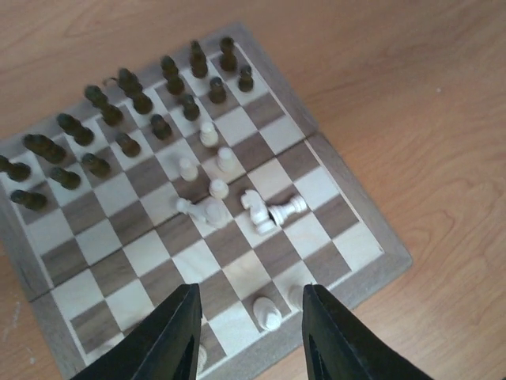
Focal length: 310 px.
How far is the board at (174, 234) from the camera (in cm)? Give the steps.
Physical span: about 28.5 cm
Endpoints: (33, 309), (334, 150)
Span in pixels = sqrt((334 - 33)^2 + (309 - 150)^2) = 340 px
Depth = focal length * physical span / span in pixels = 310 * 28.5 / 340 = 26.0 cm
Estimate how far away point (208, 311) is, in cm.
24.8
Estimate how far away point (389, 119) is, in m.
0.320
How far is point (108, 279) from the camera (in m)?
0.250
